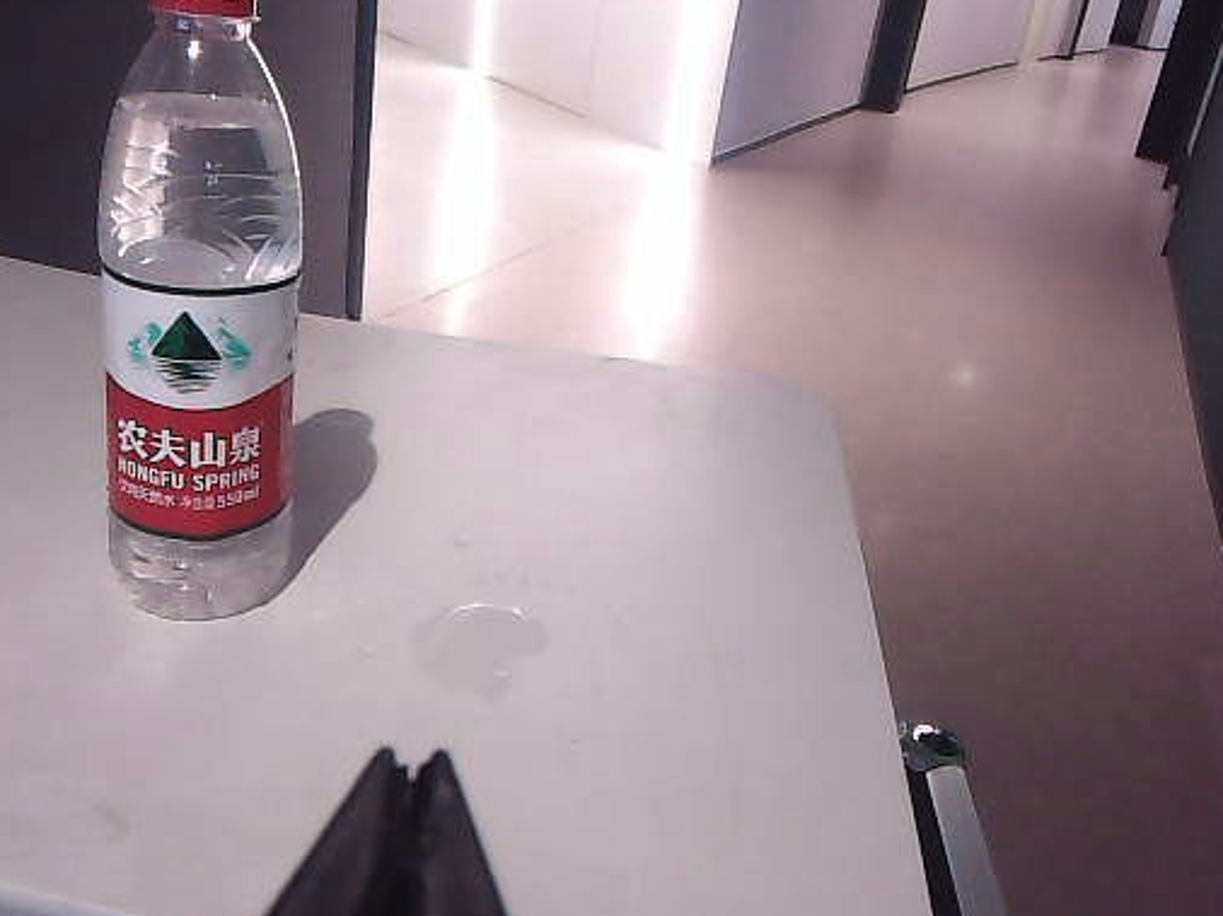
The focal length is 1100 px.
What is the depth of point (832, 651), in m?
0.430
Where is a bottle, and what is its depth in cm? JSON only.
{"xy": [199, 189], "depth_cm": 34.1}
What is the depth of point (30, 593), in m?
0.410
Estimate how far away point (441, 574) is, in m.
0.449
